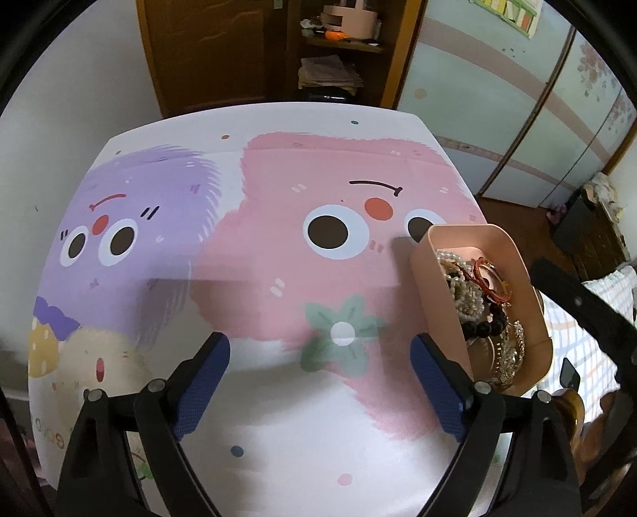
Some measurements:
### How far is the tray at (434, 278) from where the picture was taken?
~196 millimetres

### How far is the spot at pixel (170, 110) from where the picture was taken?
~1186 millimetres

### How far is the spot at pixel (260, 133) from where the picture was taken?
~325 millimetres

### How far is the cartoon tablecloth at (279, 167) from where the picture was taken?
~289 millimetres

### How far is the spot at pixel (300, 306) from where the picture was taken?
~212 millimetres

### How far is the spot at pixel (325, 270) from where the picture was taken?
~229 millimetres

